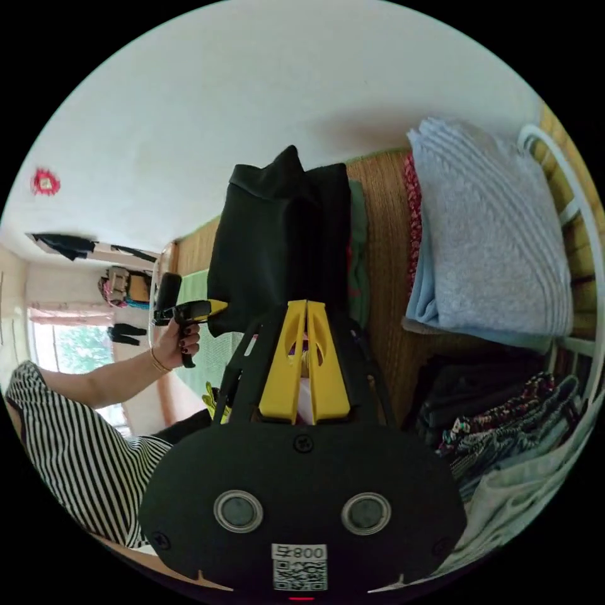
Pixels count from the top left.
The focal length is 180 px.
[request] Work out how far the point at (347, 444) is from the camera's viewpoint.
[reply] 4.5 cm
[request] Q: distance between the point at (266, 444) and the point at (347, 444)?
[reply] 2.5 cm
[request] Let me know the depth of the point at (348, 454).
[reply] 4.2 cm
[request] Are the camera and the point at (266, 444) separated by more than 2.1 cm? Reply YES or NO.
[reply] YES
